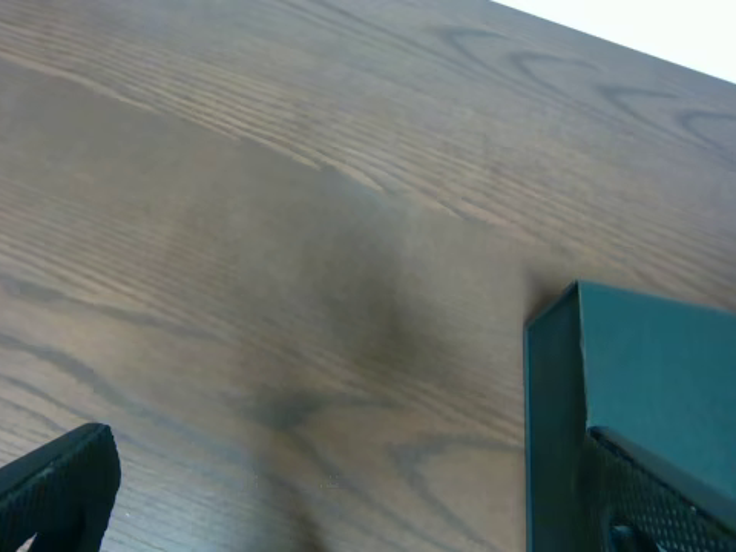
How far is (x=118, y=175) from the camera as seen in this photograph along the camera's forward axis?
0.40 m

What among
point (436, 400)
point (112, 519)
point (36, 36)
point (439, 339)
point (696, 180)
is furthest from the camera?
point (696, 180)

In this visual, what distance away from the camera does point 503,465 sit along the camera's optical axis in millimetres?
353

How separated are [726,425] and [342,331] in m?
0.25

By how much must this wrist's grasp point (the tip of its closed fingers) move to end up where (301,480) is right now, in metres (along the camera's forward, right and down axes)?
(0.227, -0.038, 0.100)

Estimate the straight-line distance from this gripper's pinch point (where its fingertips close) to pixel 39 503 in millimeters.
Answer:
49

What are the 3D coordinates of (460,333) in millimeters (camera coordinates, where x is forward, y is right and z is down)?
(395, 72, 45)

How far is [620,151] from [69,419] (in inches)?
21.80

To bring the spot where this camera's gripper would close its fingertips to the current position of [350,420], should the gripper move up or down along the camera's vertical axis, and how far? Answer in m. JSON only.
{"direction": "down", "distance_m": 0.067}

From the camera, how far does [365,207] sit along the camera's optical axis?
43.5cm

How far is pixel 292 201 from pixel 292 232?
0.101ft

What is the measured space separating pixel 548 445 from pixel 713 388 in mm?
108

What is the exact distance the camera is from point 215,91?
0.47 meters

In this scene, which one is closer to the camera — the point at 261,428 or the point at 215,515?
the point at 215,515

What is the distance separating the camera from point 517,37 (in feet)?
1.94

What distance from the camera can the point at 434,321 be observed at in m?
0.40

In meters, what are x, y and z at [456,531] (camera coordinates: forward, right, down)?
(0.326, 0.057, 0.167)

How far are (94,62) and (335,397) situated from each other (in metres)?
0.39

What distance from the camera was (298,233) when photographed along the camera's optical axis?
40.9cm

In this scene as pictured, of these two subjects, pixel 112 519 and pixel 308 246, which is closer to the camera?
pixel 112 519

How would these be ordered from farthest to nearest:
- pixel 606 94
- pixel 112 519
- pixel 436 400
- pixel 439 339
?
1. pixel 606 94
2. pixel 439 339
3. pixel 436 400
4. pixel 112 519

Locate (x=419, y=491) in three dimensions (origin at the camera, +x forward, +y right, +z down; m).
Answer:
(0.333, 0.034, 0.144)

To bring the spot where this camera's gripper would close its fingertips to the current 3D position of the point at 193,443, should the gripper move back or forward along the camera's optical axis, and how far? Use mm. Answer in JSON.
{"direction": "forward", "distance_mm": 225}

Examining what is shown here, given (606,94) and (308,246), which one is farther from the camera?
(606,94)

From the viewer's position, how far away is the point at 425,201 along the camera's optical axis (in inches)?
17.75

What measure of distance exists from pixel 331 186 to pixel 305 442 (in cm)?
21.8

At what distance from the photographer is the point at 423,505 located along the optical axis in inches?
12.99
